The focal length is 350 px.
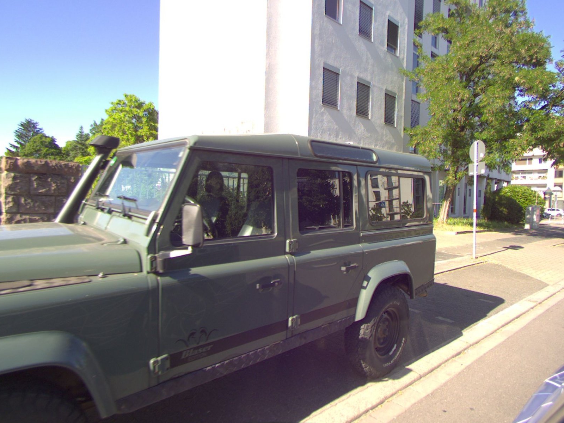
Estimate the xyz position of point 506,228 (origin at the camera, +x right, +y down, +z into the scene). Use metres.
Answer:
(13.34, 0.98, 21.06)

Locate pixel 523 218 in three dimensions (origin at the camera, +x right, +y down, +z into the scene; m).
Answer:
(16.73, 0.45, 24.53)

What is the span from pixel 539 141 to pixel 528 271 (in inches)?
333

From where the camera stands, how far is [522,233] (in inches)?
739

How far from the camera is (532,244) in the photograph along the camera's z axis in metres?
13.5

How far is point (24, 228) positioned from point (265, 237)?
1.96 metres

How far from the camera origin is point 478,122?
1900 centimetres

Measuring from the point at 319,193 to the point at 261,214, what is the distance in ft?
3.31

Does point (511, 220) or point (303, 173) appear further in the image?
point (511, 220)

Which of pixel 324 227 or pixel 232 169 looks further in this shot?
pixel 324 227

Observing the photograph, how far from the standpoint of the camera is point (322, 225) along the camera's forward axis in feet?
10.3

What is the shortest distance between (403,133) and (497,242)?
773 centimetres

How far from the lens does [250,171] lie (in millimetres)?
2601

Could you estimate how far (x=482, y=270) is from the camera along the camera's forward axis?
812 centimetres

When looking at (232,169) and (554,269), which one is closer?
(232,169)

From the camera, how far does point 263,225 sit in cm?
373

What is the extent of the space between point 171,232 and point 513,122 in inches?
651

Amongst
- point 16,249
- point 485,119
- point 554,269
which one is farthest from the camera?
point 485,119

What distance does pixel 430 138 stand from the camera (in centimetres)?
2028

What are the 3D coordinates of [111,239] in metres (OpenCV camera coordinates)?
(-0.96, 0.15, 1.95)

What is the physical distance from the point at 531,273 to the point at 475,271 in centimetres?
139

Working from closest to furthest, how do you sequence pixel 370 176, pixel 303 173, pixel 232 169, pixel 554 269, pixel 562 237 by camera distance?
pixel 232 169 → pixel 303 173 → pixel 370 176 → pixel 554 269 → pixel 562 237

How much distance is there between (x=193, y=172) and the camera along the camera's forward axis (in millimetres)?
1864
